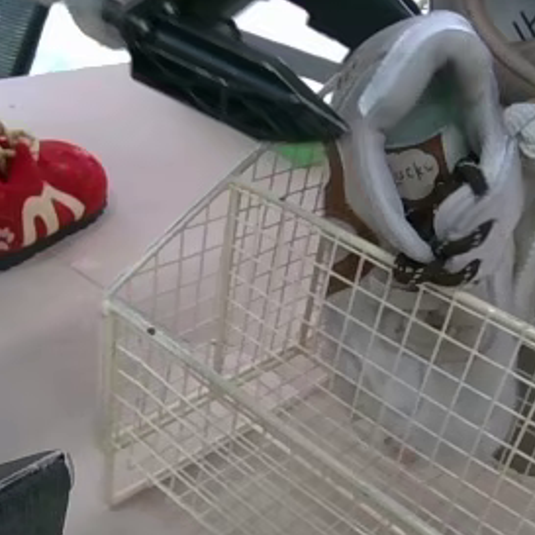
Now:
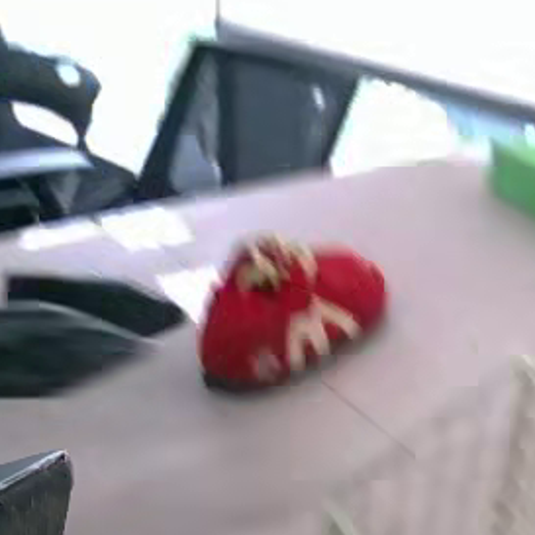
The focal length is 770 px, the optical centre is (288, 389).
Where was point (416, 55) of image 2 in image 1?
out of view
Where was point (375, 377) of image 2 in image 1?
[102, 251]
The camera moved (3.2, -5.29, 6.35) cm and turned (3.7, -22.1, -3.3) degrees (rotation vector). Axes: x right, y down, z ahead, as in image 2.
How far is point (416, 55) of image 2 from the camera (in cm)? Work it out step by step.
Same point in image 1: out of view, so can't triangulate
Estimated depth ≈ 107.4 cm
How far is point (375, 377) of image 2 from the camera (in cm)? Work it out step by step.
Same point in image 1: (102, 251)
Lens distortion: small
Without the rotation = (102, 251) rotated by (-3.7, 22.1, 3.3) degrees = (410, 302)
Shift in y = 302 − 377 = -75 px
Pixels from centre = 302 − 389 = -87 px
Depth = (focal length × move down − pixels from centre × move ahead) / shift = (770 × (-5.29) − (-87) × 6.35) / (-75) = (-4073.3 − (-552.45)) / (-75) = -3520.85 / (-75) = 46.9 cm
